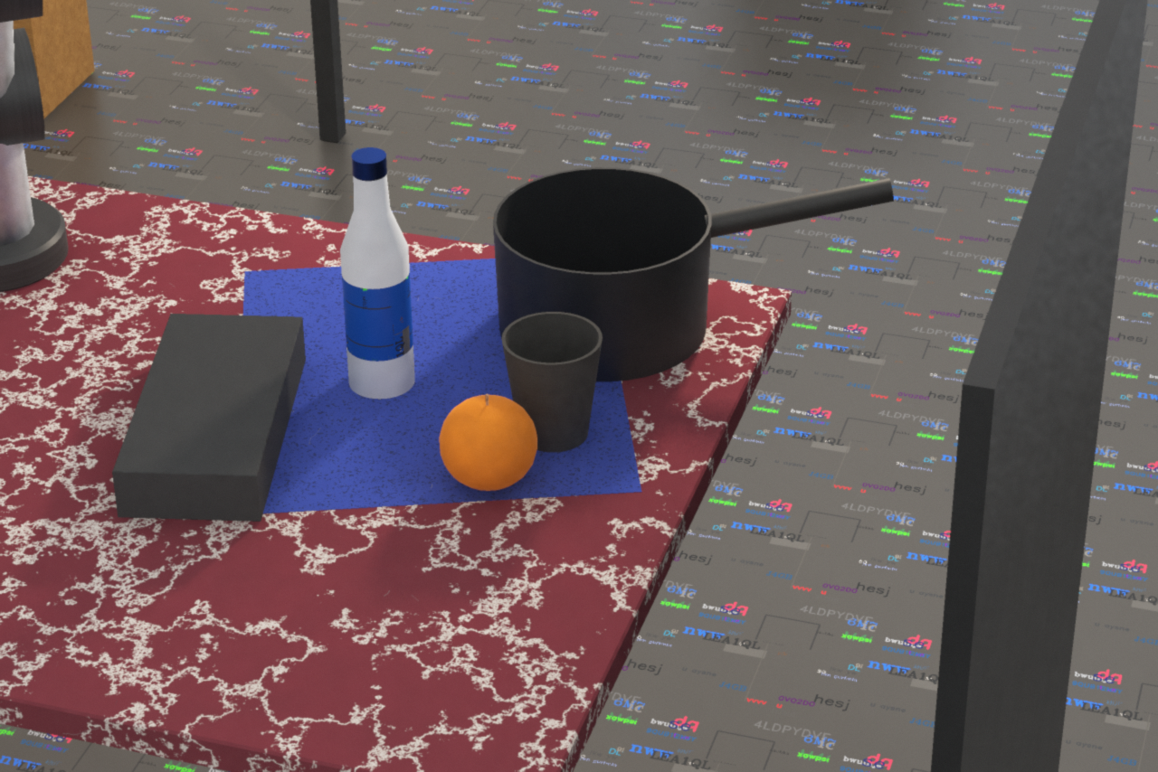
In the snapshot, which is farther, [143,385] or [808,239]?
[808,239]

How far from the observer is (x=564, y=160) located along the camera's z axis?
171.15 inches

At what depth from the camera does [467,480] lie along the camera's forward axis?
224.9cm

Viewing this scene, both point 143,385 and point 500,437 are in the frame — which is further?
point 143,385

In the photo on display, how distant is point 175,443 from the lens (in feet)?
7.41

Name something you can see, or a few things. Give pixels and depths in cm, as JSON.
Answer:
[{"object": "box", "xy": [211, 418], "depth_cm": 228.8}, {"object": "bottle", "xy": [376, 287], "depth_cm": 233.7}]

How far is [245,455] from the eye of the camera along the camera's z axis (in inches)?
88.25

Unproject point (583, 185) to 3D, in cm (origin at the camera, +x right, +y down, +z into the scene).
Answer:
(0.5, -19.0, 252.8)

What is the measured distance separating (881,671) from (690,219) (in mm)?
931

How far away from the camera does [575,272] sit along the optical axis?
7.738 feet

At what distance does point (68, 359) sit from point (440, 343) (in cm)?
34.3

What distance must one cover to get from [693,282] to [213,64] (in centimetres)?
241.1

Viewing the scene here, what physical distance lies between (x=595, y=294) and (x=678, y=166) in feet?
6.50

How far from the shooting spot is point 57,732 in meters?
2.05

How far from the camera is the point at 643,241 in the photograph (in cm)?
255.1

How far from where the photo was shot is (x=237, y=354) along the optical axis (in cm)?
237.5

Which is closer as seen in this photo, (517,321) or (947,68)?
(517,321)

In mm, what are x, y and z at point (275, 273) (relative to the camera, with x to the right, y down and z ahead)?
(-294, -109, 2589)
